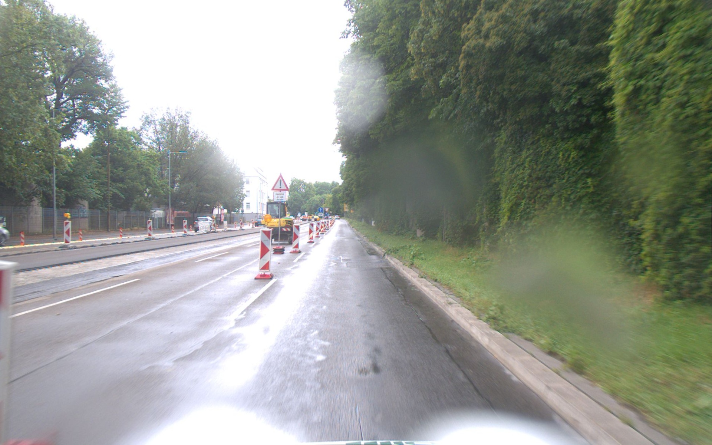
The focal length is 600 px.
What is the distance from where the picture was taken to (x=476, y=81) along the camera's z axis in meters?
14.7

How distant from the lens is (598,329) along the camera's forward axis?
688 centimetres

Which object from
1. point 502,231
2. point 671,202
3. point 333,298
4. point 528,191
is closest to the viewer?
point 671,202

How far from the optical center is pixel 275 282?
49.0ft

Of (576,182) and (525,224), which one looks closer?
(576,182)

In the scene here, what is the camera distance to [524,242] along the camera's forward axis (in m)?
15.2

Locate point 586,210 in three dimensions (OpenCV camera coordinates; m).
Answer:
(5.03, -0.17, 13.41)

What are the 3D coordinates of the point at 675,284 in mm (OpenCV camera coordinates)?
(4245, 851, 8109)

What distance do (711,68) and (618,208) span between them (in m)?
5.97

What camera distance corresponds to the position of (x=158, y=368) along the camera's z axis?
21.3 ft

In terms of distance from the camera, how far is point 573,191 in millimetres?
13646

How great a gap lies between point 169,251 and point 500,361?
23.9 m

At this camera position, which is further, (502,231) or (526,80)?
(502,231)

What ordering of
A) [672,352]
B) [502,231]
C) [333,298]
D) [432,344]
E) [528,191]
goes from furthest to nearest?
1. [502,231]
2. [528,191]
3. [333,298]
4. [432,344]
5. [672,352]

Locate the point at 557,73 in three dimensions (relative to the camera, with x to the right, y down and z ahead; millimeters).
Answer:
(4235, -2988, 12966)

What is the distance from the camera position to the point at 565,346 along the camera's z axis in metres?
6.21

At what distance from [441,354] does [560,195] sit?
799 centimetres

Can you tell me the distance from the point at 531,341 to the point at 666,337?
1.47m

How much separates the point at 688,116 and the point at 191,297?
9.12 metres

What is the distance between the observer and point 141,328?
27.5 feet

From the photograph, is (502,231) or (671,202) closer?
(671,202)

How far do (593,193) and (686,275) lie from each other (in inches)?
203

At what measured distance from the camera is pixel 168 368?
648 centimetres
